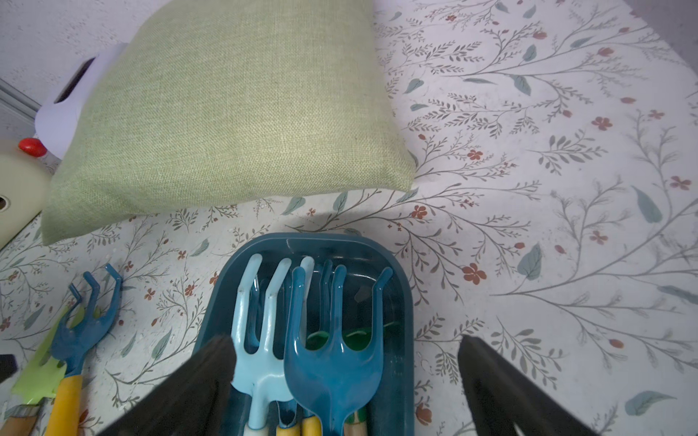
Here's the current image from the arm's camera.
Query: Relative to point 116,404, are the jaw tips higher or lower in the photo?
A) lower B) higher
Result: B)
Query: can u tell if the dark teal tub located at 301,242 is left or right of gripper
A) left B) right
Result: A)
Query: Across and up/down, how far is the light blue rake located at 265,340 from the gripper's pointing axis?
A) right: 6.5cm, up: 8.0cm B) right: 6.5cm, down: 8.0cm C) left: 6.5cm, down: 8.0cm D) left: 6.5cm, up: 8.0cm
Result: C)
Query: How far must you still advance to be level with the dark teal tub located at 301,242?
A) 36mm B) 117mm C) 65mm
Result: B)
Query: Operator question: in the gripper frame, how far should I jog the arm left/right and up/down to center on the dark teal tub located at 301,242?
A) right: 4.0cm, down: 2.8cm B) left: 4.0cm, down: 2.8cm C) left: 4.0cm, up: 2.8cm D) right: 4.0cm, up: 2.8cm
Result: B)
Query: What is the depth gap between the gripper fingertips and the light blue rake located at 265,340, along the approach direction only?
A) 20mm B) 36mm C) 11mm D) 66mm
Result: D)
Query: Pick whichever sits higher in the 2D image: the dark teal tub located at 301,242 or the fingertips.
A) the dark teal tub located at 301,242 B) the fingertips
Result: A)
